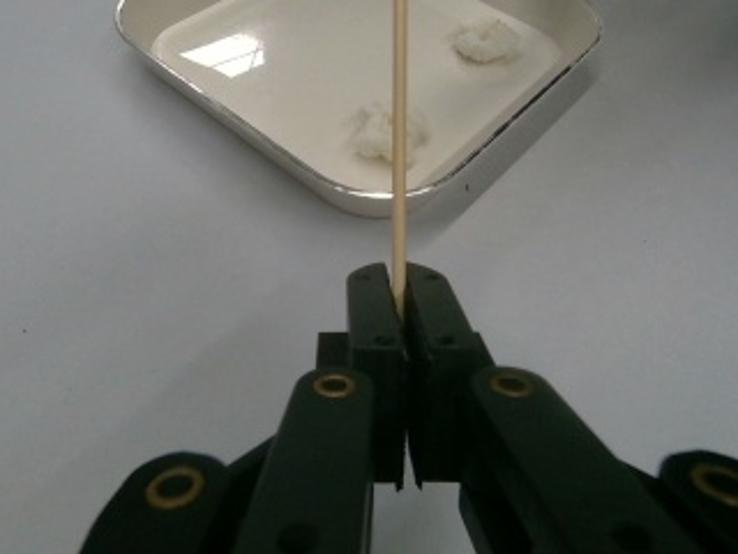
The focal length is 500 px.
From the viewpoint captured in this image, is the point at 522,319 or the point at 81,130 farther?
the point at 81,130

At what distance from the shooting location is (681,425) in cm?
13.7

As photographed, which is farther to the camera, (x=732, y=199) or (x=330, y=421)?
(x=732, y=199)

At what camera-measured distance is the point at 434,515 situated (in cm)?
11.9

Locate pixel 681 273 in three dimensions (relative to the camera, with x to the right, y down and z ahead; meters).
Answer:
(0.099, -0.001, 0.164)

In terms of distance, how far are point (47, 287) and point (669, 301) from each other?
18.7 cm

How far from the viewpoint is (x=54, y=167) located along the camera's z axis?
164 mm

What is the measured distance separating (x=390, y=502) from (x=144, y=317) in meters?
0.08

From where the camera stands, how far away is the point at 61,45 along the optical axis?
19.8cm

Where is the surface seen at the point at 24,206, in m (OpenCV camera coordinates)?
(-0.112, -0.023, 0.155)

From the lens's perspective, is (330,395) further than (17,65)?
No

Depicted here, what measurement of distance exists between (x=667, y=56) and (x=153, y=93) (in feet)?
0.72

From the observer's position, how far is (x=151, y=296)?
143mm

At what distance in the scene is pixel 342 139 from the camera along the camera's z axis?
180mm

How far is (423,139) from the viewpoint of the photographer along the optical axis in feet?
0.60

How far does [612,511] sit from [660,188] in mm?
167

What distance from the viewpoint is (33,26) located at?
0.665 ft

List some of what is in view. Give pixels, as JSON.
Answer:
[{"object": "thin wooden skewer", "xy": [400, 139]}]
